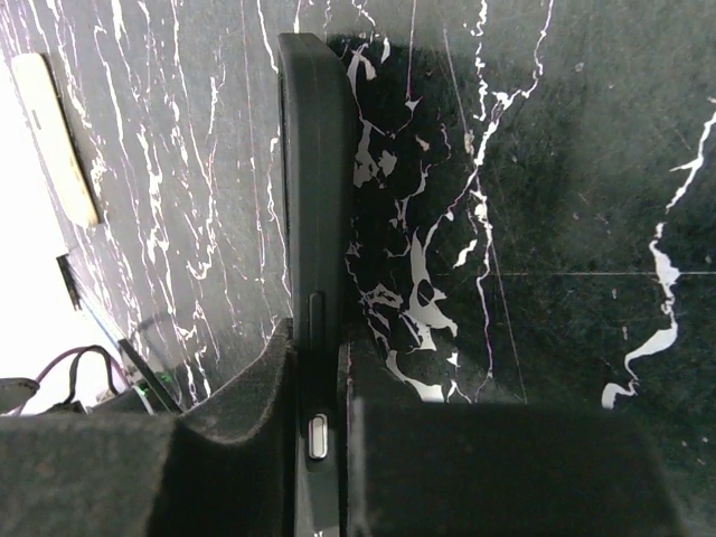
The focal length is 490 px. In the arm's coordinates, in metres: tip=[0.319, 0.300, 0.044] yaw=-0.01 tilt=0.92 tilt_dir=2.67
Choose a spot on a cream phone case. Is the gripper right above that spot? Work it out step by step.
Cream phone case: at (31, 75)
Spot straight below the gripper: (389, 299)
Offset right in the image: about -0.422 m
Offset up in the image: about 0.035 m
Image right, in the arm's axes = (cos(yaw), sin(yaw)) = (cos(-0.01), sin(-0.01)) = (1.000, -0.010)
Image up, in the arm's axes = (-sin(yaw), cos(yaw)) = (0.010, 1.000)
Move = offset right * image right + offset up * image up = -0.422 * (1.000, -0.010) + 0.035 * (0.010, 1.000) = (-0.422, 0.039) m
New position = tip + move = (0.319, 0.300) + (-0.422, 0.039) = (-0.103, 0.339) m
Distance to move = sqrt((-0.422)^2 + 0.039^2) = 0.424 m
Lined up (within 0.02 m)? 0.424 >= 0.02, so no
